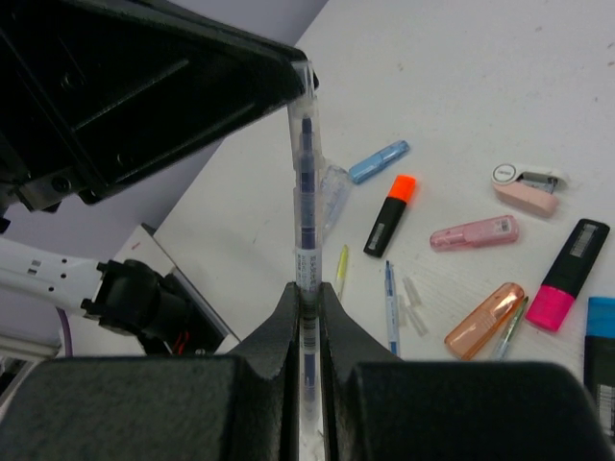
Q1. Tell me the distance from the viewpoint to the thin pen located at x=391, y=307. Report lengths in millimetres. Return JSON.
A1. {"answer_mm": 399}

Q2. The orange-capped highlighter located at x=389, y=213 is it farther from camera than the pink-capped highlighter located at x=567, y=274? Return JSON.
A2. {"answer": true}

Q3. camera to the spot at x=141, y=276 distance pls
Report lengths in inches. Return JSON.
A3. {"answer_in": 19.1}

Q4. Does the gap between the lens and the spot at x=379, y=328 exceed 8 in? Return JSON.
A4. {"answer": true}

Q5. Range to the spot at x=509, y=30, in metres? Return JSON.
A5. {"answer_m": 0.487}

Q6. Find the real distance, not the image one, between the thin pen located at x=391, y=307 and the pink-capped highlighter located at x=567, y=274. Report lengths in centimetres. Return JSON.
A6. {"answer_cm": 16.2}

